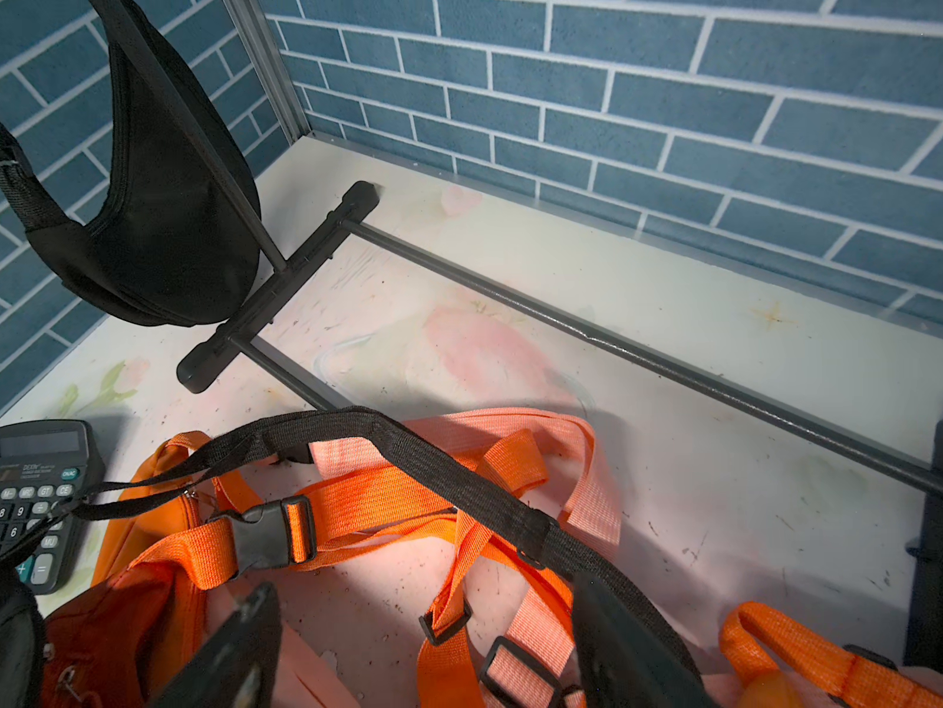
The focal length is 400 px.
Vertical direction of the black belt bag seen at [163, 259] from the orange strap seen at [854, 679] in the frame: up
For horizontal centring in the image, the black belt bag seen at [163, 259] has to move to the right.
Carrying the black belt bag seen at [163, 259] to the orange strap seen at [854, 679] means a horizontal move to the right in the frame.
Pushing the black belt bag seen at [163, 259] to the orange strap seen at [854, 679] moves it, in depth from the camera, closer
